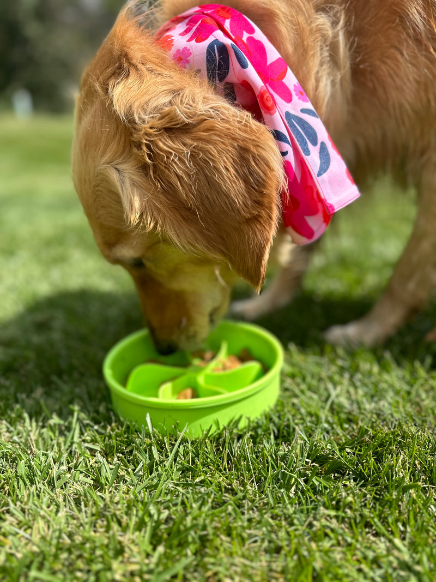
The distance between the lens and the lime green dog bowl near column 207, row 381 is 0.621m.
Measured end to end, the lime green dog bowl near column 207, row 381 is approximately 0.160m.
